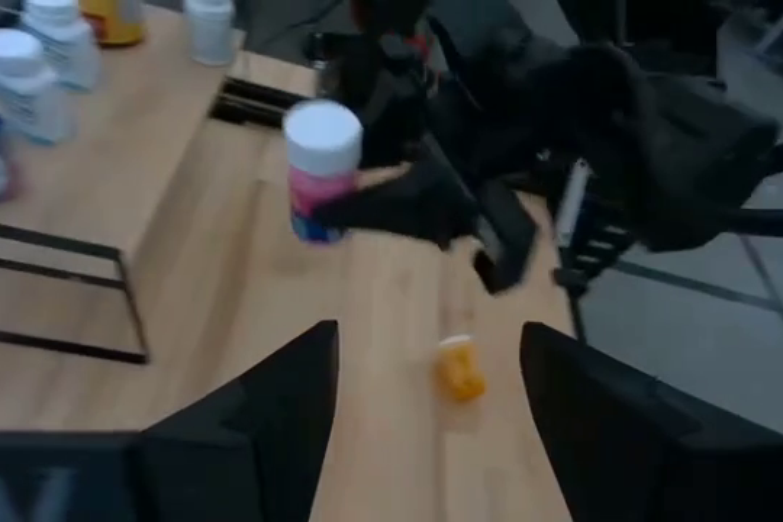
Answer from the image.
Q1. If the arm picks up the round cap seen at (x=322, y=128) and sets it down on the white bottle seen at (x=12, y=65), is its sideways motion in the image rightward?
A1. no

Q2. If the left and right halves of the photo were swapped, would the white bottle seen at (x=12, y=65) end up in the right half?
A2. yes

